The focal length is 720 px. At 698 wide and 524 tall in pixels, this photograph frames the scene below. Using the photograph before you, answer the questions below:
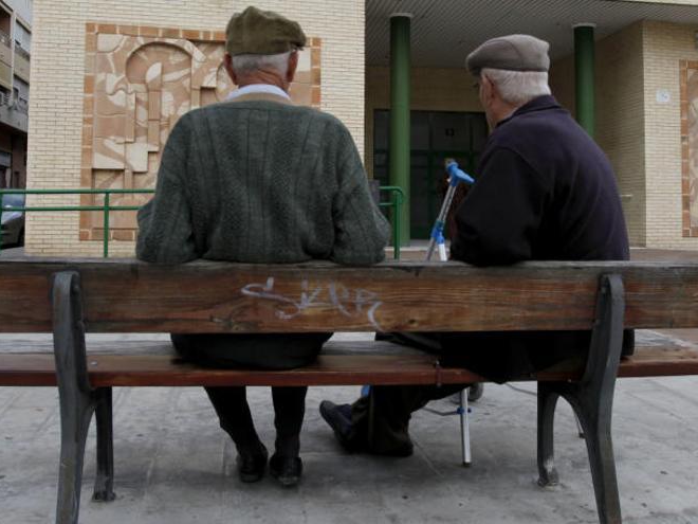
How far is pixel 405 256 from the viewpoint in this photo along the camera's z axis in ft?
39.0

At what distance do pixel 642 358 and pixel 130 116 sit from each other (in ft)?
34.4

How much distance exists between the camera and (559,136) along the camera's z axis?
2.35 meters

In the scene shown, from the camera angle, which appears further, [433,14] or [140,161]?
[433,14]

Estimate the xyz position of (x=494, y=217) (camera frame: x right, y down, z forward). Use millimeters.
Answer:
(456, -139, 2218)

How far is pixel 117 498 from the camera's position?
269 centimetres

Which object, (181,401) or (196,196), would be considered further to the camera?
(181,401)

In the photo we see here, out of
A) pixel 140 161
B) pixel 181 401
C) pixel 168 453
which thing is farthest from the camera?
pixel 140 161

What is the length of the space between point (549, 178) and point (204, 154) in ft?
3.71

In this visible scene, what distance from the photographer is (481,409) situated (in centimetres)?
396

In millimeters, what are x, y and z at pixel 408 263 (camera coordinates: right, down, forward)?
(192, 3, 2282)

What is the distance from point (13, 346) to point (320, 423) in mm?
1497

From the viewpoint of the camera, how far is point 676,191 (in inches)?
557

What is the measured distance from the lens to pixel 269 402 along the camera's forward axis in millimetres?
4138

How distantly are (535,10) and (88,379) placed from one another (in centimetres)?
1371

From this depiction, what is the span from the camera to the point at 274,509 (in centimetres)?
255

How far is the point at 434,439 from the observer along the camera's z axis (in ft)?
11.2

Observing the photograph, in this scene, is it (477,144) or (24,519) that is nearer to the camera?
(24,519)

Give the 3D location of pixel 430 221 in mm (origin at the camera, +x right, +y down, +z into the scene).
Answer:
(2164, -1060, 18761)

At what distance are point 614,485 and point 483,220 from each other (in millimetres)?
969

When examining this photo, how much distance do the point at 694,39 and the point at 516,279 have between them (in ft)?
47.6

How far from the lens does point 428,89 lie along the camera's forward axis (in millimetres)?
18609

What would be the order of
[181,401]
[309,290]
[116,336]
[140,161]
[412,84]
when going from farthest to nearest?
[412,84] → [140,161] → [116,336] → [181,401] → [309,290]
